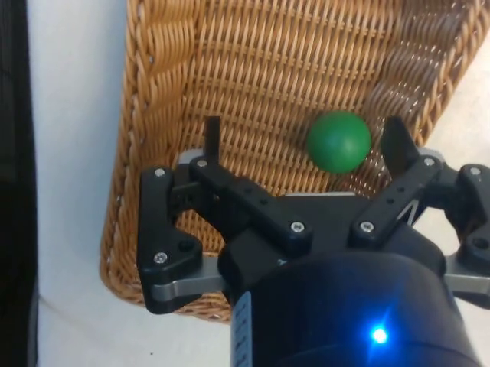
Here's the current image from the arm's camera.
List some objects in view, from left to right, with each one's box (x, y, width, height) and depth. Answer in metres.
brown wicker basket: [100, 0, 390, 304]; 0.316 m
green ball: [307, 111, 64, 63]; 0.307 m

